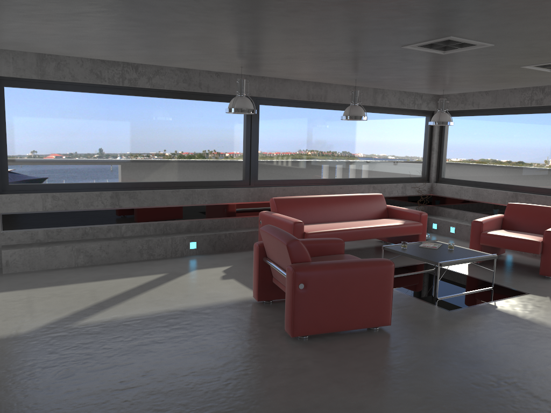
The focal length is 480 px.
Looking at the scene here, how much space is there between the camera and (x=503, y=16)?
329 centimetres

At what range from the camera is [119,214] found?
6.92m

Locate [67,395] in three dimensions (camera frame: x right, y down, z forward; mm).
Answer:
(-1407, 1280, 3229)

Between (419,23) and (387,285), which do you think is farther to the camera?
(387,285)

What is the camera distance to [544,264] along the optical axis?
6.45 meters

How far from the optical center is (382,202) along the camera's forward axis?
8.32 m

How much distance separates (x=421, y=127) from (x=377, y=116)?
123 centimetres

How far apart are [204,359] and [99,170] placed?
401 cm

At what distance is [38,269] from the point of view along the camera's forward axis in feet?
20.3

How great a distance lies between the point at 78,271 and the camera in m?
6.17

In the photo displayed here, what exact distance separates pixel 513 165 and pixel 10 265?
8222 millimetres

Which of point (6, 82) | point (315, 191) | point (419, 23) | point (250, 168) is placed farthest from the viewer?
point (315, 191)

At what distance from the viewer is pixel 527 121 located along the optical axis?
8.37 m

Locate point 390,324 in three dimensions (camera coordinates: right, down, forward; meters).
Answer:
(1.09, 1.12, 4.53)

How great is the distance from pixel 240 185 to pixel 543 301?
182 inches

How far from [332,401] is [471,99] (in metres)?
7.57

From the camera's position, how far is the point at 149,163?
23.6ft

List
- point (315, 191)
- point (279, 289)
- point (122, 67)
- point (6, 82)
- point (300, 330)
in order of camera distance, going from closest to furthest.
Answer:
point (300, 330)
point (279, 289)
point (6, 82)
point (122, 67)
point (315, 191)

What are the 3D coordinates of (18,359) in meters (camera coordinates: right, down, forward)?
(-2.01, 1.19, 3.72)

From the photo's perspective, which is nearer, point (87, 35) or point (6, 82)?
point (87, 35)

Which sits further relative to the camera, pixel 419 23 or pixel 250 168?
pixel 250 168

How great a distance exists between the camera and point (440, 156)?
9.98 metres

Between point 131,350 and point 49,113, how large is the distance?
395 centimetres
